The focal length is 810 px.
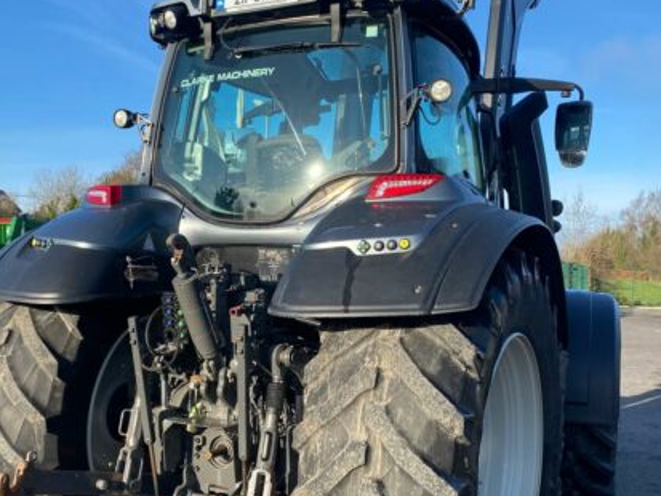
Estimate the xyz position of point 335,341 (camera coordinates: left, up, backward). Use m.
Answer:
(-0.02, -0.33, -2.83)

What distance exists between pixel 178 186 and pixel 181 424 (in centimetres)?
118

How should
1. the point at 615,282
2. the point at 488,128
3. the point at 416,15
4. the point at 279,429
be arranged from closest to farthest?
the point at 279,429 → the point at 416,15 → the point at 488,128 → the point at 615,282

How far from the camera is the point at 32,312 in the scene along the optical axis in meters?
3.36

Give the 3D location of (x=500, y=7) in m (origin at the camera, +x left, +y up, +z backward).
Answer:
(-1.04, 1.49, -5.27)

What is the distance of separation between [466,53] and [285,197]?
1527mm

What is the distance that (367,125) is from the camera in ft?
11.9

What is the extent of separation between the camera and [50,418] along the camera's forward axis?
10.4 ft

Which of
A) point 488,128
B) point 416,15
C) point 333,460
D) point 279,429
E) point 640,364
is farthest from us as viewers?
point 640,364

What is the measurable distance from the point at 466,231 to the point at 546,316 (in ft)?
2.79

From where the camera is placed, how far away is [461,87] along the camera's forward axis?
434 cm

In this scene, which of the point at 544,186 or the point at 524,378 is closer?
the point at 524,378

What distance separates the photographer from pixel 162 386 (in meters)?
3.33

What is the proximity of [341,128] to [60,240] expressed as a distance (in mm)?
1321

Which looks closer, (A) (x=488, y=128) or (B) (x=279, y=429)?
(B) (x=279, y=429)

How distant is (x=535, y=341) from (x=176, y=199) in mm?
1722

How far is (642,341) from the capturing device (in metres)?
21.9

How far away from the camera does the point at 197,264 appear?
354cm

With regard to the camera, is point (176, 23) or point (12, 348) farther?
point (176, 23)

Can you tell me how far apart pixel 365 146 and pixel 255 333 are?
39.1 inches

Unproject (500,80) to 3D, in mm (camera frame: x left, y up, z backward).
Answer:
(-899, 891, -4535)

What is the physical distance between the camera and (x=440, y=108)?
393 centimetres

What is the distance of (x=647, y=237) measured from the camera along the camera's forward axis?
5901 centimetres
